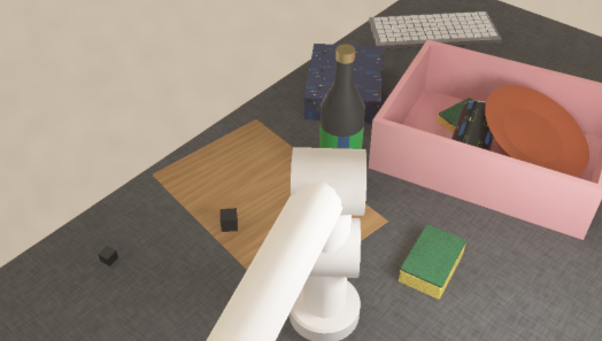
Depth of the block at (x=229, y=219) from the viewer? No need to be exact. Reply in plain English.
In this image, the depth of the block at (x=229, y=219) is roughly 114 cm.
I want to know how far the plate at (x=537, y=130) is from the camera. No need to be exact. Reply in plain English.
The distance from the camera to the plate at (x=537, y=130) comes out to 126 cm.
Where along the depth axis is the keyboard at (x=434, y=29), counting from the camera? No need to be exact. Reply in plain English.
In camera coordinates, the keyboard at (x=434, y=29) has a depth of 161 cm.
Find the distance between the sponge at (x=432, y=261) and the camera. No need to be exact. Reply in plain English.
The image puts the sponge at (x=432, y=261) at a depth of 107 cm.
Give me the range from the camera to pixel (x=424, y=59). No need to be exact. Reply in plain English.
Measured from the camera, pixel (x=424, y=59) is 136 cm away.
